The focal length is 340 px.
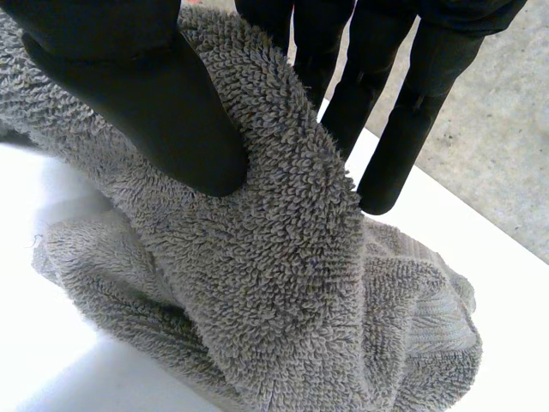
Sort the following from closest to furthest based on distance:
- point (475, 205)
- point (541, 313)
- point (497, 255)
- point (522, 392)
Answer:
1. point (522, 392)
2. point (541, 313)
3. point (497, 255)
4. point (475, 205)

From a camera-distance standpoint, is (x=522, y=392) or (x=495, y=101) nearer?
(x=522, y=392)

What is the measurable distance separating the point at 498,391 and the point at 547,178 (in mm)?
455

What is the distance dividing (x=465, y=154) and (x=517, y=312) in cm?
32.7

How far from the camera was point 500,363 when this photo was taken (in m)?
0.274

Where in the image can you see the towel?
[283,284]

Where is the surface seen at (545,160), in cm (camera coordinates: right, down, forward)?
(44.6, -7.0, 54.5)

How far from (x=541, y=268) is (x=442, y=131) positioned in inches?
10.93

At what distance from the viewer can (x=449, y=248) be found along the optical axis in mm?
407

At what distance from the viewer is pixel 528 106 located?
0.539 m

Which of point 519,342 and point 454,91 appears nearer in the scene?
point 519,342

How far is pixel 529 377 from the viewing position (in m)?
0.278

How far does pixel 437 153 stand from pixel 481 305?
368 millimetres

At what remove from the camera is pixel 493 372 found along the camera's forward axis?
0.260 meters

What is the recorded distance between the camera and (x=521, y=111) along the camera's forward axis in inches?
21.48

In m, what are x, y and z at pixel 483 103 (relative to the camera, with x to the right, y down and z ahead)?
(0.362, -0.171, 0.572)

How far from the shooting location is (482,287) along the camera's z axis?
366 millimetres

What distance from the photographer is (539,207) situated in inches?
22.21
